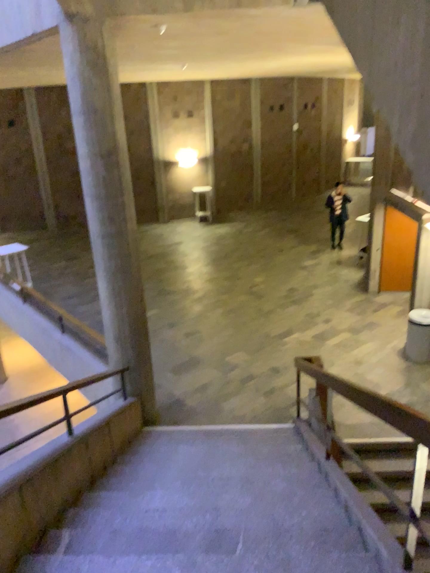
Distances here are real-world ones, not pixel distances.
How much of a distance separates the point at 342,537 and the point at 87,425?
6.87ft

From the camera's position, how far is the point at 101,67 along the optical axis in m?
4.82

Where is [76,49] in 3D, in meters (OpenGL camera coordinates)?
(-1.34, 2.24, -4.62)

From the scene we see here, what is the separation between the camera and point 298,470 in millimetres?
3918

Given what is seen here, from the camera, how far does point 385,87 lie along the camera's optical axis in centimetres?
287

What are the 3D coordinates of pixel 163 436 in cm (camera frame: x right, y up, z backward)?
(-53, -163, -497)

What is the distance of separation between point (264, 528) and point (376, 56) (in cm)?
297

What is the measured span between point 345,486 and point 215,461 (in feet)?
3.98

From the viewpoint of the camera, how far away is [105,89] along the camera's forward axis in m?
4.92

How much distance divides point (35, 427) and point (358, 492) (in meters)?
2.14

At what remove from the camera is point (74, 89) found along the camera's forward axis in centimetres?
473

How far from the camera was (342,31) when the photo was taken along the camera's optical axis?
3893mm

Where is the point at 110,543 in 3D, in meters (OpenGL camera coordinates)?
(-0.58, -1.48, -2.67)

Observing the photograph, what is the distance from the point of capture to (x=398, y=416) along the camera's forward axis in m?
2.25

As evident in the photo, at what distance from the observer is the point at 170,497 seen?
133 inches

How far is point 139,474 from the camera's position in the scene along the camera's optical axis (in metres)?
3.86

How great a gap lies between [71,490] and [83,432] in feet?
1.39
